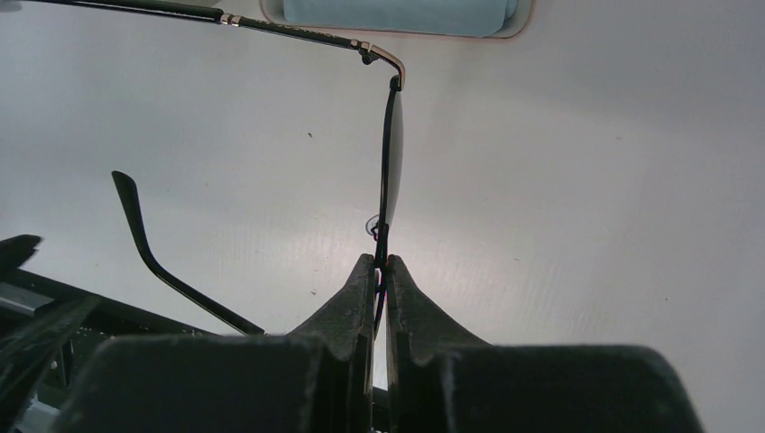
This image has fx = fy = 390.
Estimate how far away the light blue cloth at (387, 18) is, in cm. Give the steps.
Real span ≈ 13.5 cm
Endpoints: (285, 18), (506, 18)
Apparent span = 506 − 285 = 221 px
Distance from the camera = focal length × real span ÷ apparent span = 390 × 13.5 ÷ 221 = 23.8 cm
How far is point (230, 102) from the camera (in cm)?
27.6
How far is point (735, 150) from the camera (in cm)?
21.3
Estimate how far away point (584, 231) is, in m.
0.244
